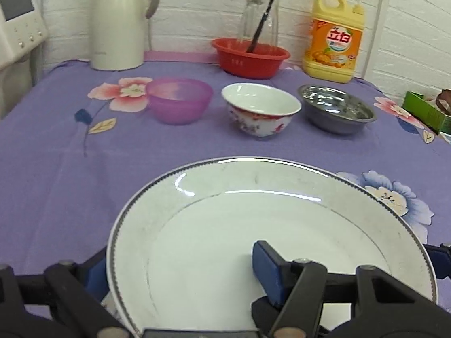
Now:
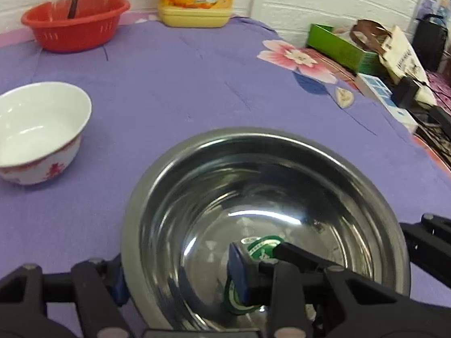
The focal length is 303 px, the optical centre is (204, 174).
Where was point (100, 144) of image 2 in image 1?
[290, 129]
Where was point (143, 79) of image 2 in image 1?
hidden
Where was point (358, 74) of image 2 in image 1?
[440, 133]
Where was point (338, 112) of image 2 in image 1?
[424, 146]
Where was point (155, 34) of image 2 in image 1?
[303, 79]
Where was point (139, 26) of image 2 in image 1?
[289, 71]
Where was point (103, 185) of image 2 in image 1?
[298, 146]
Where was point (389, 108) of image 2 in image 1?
out of view
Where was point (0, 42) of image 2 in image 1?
[182, 57]
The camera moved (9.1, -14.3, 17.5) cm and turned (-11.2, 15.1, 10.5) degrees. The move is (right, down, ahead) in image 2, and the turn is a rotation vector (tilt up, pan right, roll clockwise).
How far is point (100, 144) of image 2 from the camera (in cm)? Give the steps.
In image 1: (290, 129)
Lens distortion: too large to triangulate
Estimated depth ≈ 27.5 cm
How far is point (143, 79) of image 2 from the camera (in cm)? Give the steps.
In image 1: hidden, so can't triangulate
Estimated depth ≈ 37.1 cm
